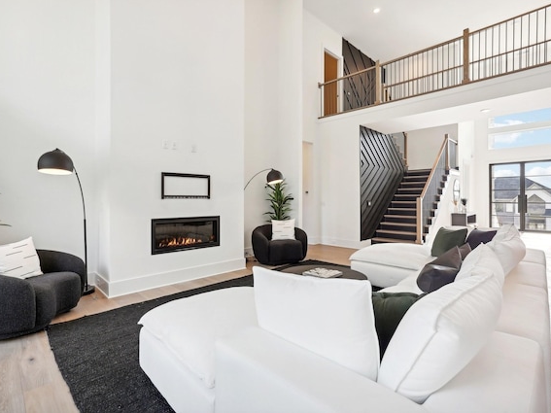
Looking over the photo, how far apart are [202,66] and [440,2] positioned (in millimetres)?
6262

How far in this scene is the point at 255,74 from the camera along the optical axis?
588cm

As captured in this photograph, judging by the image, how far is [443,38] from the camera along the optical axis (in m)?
8.69

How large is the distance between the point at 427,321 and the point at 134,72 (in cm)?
393

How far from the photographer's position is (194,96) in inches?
161

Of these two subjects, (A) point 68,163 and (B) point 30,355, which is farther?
(A) point 68,163

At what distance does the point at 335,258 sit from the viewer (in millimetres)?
5519

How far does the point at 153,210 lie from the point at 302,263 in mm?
2612

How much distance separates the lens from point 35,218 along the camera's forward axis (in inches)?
133

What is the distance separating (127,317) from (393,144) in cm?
770

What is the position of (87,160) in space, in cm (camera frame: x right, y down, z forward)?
(-242, -59, 375)

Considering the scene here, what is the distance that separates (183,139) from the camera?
3977 millimetres

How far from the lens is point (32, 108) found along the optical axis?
3.35 metres

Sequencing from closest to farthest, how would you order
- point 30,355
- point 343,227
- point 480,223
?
point 30,355, point 343,227, point 480,223

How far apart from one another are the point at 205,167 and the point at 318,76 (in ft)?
15.0

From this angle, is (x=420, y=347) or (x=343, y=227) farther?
(x=343, y=227)

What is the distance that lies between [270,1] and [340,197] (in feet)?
14.7

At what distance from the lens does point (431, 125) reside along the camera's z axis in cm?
669

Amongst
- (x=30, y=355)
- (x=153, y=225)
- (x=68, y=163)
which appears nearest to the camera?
(x=30, y=355)

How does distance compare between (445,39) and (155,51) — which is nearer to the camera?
(155,51)

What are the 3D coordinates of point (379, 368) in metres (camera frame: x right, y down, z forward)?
(0.33, 0.52, 0.95)

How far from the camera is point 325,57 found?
8416 mm

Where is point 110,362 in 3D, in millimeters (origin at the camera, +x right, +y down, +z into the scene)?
(-1146, 1083, 2018)
